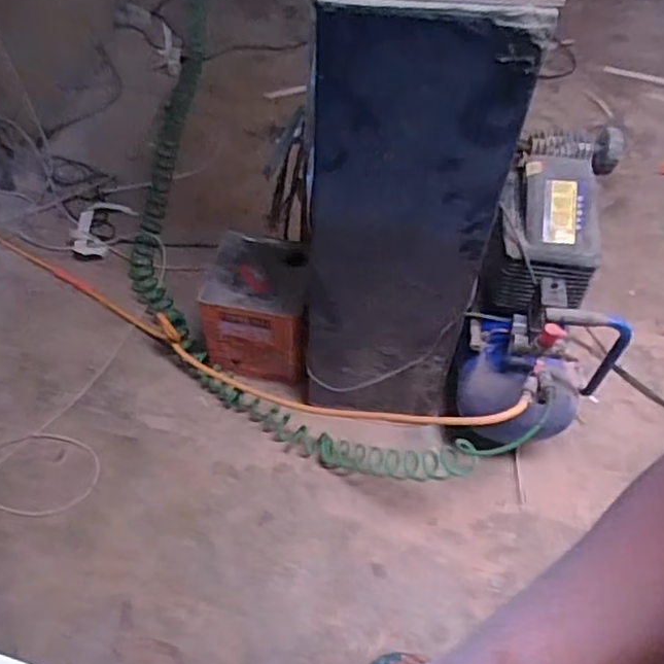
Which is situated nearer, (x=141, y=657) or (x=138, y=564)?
(x=141, y=657)

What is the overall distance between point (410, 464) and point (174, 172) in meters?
1.279

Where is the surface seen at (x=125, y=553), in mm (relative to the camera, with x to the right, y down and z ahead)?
(-438, 469, 1351)

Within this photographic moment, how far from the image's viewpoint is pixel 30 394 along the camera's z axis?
5.245 ft

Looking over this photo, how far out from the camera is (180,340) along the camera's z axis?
1.653 metres

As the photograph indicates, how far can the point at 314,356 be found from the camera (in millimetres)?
1413

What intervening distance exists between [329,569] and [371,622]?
0.432 ft

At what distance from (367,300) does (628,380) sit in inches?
32.78

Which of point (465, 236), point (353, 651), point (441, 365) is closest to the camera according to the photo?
point (465, 236)

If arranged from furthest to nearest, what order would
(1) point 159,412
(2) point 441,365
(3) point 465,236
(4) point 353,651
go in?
(1) point 159,412 > (2) point 441,365 > (4) point 353,651 > (3) point 465,236

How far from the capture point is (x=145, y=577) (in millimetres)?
1322

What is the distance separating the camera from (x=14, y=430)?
1.527 meters

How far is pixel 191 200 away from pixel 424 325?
1.023m

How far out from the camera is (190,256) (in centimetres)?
189.0

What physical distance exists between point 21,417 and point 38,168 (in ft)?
3.138

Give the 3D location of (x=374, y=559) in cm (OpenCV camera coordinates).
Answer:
(8.8, 48.0, 137.7)

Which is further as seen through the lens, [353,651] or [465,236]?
[353,651]

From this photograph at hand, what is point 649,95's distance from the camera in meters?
2.556

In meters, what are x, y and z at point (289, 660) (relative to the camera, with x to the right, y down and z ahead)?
(-0.081, 0.632, 1.236)

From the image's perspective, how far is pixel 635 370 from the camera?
1740 millimetres

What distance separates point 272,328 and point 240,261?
0.172 meters

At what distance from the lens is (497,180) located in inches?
41.03

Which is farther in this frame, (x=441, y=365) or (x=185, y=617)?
(x=441, y=365)
